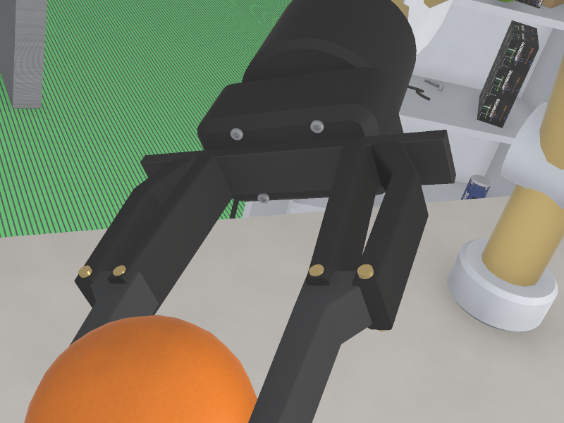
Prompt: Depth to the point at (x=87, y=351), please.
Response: 180 millimeters

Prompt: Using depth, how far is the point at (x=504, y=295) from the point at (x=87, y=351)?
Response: 411 millimeters

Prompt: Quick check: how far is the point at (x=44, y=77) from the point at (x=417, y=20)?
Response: 2462 millimeters

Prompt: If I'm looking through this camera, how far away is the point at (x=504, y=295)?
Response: 530 millimeters

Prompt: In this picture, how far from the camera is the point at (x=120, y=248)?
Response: 260 millimeters

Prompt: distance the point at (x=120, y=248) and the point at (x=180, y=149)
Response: 2193 millimeters

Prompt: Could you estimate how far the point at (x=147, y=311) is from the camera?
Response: 246 millimeters

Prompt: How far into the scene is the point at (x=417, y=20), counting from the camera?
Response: 381 millimeters

